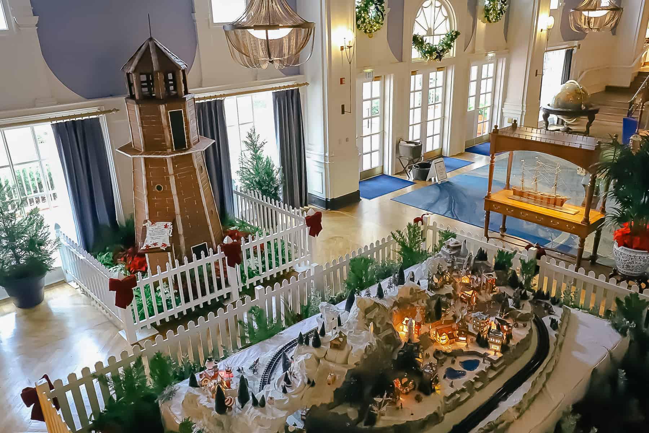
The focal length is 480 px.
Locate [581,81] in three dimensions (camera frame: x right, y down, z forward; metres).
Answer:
(8.10, -4.25, 15.12)

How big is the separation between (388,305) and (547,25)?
1120 centimetres

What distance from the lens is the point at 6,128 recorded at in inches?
230

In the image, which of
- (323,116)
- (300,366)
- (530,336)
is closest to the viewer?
(300,366)

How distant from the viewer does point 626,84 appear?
1587 centimetres

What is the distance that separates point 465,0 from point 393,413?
393 inches

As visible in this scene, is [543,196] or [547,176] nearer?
[543,196]

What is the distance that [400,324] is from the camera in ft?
13.3

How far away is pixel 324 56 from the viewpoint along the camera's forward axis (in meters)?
8.17

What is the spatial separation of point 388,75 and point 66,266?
22.8 ft

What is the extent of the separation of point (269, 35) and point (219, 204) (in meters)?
4.31

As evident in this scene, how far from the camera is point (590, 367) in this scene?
3.91 meters

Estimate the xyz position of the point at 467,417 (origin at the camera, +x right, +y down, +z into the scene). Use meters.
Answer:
(1.04, 1.47, 3.50)

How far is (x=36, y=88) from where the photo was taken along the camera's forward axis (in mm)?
5867

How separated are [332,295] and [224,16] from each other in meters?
4.62

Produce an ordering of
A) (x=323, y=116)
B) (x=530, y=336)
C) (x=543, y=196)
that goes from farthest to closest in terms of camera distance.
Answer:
(x=323, y=116)
(x=543, y=196)
(x=530, y=336)

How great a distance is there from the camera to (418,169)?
10430 millimetres

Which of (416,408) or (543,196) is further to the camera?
(543,196)

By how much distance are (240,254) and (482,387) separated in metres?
3.25

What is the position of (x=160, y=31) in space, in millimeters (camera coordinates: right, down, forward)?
(-2279, -2564, 6664)

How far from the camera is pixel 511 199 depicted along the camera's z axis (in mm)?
7352

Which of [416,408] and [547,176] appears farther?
[547,176]

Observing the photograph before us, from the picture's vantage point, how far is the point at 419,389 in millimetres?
3574
